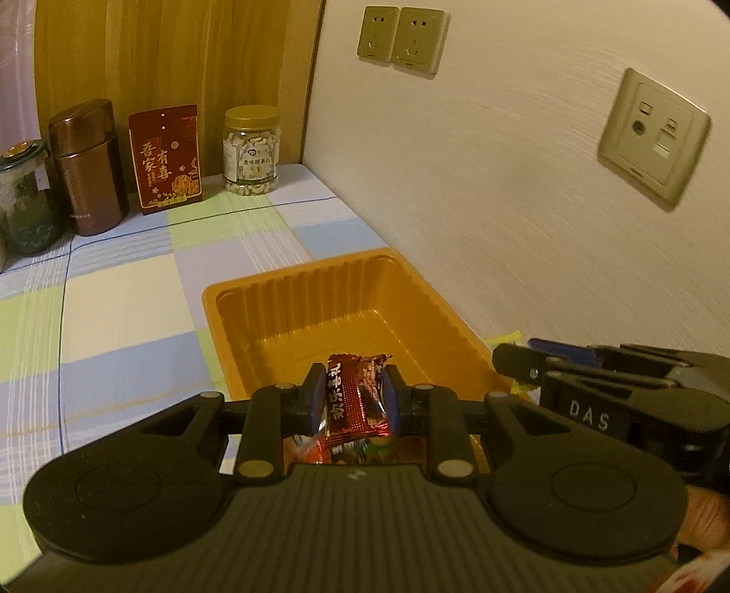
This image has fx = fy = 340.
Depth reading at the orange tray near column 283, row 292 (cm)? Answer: Around 32.6 cm
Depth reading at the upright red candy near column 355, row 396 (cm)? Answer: Around 14.7 cm
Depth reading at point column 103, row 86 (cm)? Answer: Around 35.6 cm
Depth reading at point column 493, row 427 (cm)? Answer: Around 8.3 cm
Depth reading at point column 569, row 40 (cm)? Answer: Around 19.4 cm
